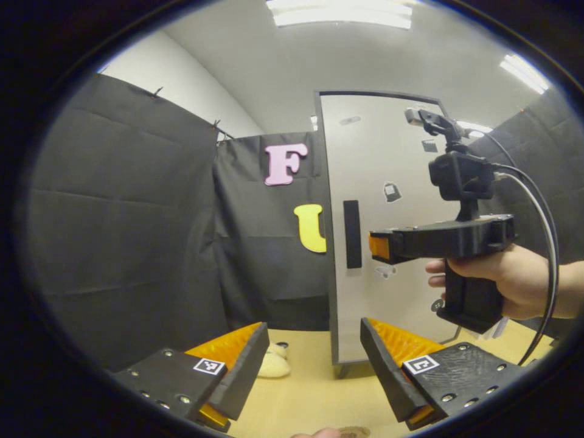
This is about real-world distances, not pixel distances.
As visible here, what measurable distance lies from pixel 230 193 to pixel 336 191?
909mm

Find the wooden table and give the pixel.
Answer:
(316,389)

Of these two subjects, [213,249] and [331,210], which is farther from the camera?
[213,249]

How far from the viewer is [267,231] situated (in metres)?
1.145

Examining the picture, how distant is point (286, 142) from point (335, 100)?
36.47 inches

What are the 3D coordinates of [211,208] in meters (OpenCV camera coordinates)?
(-0.510, -0.077, 1.152)

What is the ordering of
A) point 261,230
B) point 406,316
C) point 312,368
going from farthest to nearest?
point 261,230
point 312,368
point 406,316

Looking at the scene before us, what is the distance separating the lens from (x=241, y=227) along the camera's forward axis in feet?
3.747

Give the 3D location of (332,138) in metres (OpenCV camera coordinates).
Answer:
(0.095, -0.227, 0.435)

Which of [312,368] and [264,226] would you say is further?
[264,226]

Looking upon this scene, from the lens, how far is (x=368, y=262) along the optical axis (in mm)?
402

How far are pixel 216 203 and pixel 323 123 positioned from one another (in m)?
0.939

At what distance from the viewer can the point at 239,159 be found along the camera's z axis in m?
1.289

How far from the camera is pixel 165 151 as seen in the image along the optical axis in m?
0.821

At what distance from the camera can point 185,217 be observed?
94.0 cm

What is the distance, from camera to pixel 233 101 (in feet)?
7.033

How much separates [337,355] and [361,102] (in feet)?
2.685

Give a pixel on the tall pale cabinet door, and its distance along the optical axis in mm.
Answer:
(381, 162), 414 mm

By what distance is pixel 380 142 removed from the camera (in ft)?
1.369
